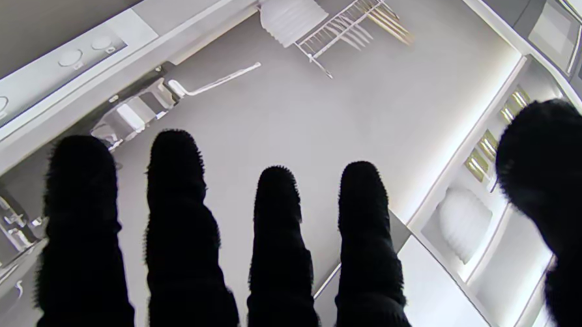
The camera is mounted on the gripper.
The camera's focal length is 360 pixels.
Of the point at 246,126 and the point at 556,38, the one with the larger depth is the point at 556,38.
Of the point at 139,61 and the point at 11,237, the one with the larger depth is the point at 139,61.
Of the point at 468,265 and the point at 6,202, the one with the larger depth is the point at 468,265.
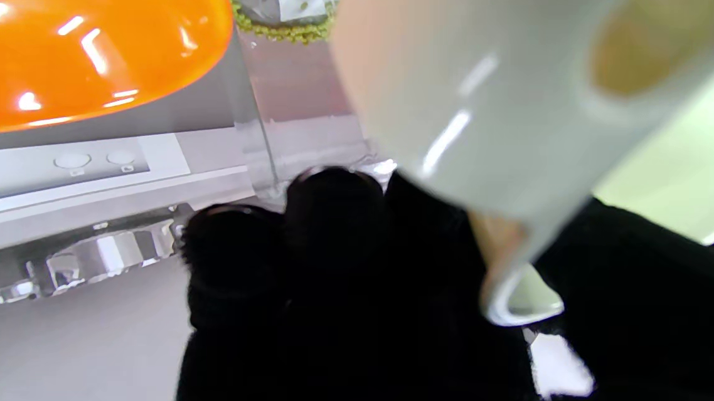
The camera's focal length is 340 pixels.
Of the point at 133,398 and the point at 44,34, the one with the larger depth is the point at 133,398.
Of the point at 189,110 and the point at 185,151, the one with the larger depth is the point at 185,151.
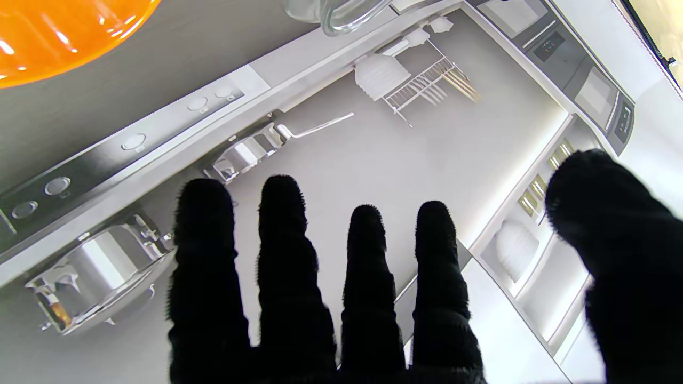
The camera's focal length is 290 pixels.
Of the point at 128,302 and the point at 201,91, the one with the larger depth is the point at 201,91.
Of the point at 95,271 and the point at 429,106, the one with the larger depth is the point at 429,106.
